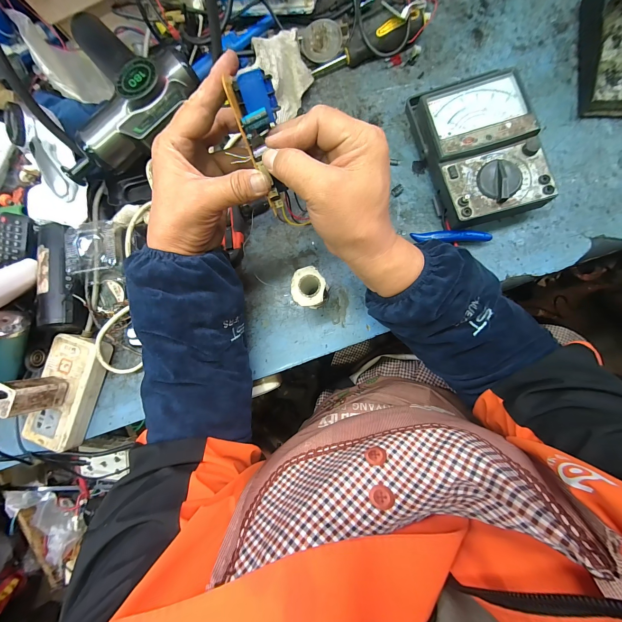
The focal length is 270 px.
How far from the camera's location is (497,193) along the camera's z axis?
0.30 m

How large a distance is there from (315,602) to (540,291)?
1.30 meters

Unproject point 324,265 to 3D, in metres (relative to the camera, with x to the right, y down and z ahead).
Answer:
(0.018, -0.062, 0.364)

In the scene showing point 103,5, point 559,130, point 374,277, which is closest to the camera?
point 374,277

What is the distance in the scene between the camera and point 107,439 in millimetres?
464

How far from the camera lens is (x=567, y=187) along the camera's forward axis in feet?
1.09

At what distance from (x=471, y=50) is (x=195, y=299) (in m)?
0.49

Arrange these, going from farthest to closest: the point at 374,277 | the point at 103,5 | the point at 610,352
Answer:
the point at 610,352
the point at 103,5
the point at 374,277

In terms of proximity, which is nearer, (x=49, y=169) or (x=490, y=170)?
(x=490, y=170)

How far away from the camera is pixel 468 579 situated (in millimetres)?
153

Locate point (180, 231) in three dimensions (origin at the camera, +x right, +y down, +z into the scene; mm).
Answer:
(-114, -70, 235)

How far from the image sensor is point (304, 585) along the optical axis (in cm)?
12.8

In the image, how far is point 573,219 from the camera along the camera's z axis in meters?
0.32

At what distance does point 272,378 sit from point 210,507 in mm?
188

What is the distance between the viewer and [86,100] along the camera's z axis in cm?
39.6

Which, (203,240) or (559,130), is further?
(559,130)

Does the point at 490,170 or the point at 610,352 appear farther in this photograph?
the point at 610,352

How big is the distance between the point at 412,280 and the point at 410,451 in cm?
14.3

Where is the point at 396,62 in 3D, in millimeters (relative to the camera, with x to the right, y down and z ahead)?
(122, -355, 383)

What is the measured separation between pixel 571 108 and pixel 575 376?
348 mm

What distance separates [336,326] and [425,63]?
39.1 cm

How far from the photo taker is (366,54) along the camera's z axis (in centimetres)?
37.6

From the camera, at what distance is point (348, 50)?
0.37 metres
